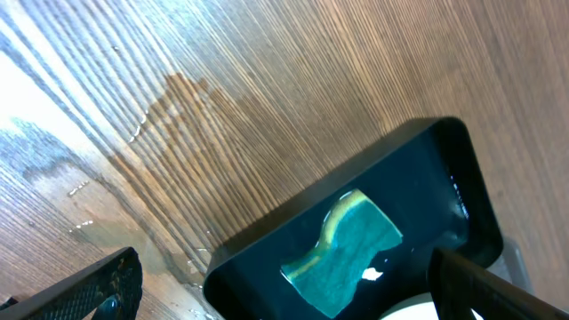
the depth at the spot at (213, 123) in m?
0.242
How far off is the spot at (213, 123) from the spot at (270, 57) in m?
0.072
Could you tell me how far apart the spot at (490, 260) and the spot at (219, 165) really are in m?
0.298
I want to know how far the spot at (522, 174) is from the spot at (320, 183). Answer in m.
0.253
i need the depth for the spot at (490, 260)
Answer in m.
0.303
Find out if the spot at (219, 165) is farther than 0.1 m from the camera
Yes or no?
yes
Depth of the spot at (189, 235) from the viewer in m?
0.265
